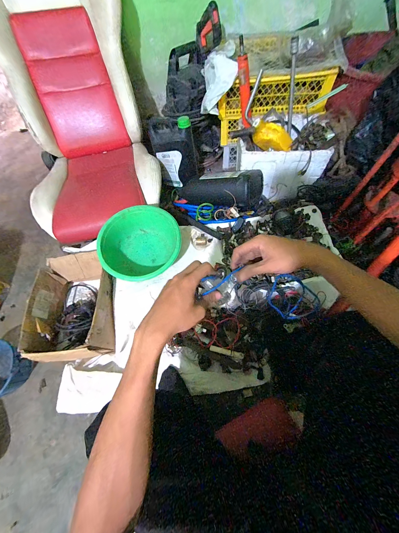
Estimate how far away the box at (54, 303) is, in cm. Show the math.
Edges: (66, 255), (66, 362)
Real span ≈ 36.2 cm
Span in the image = 362 - 255 = 107 px
Focal length ≈ 210 px
Depth = focal length × real span / span in the image = 210 × 36.2 / 107 = 71.0 cm
